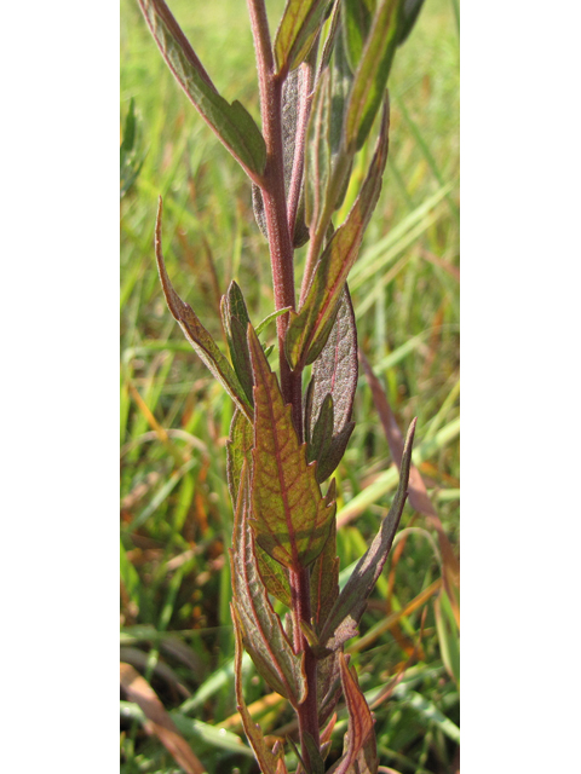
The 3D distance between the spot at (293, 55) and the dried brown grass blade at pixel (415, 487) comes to 0.148 meters.
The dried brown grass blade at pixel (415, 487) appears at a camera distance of 0.313 meters.
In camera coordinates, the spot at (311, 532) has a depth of 0.212 meters.
